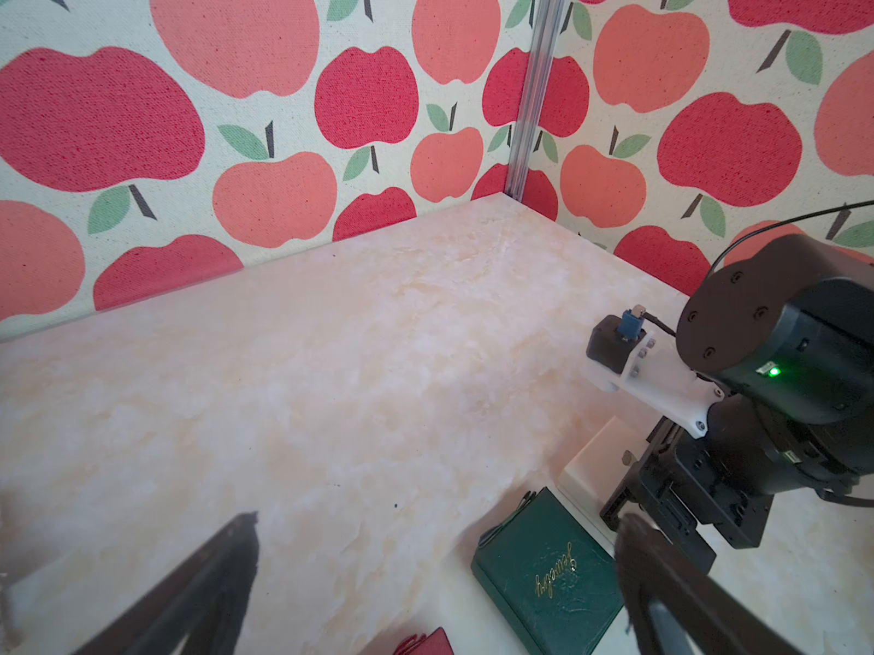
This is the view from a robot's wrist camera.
**how far left-right is the green box at [545, 572] relative to the hand
[meters] Count right as positive.**
0.077

**Is the green box at [545, 572] beyond where the jaws end up after a 0.05 metres advance along their pointing direction?**
yes

**Gripper vs the green box at [545, 572] in the camera picture: move up or move down to point straight at it?**
down

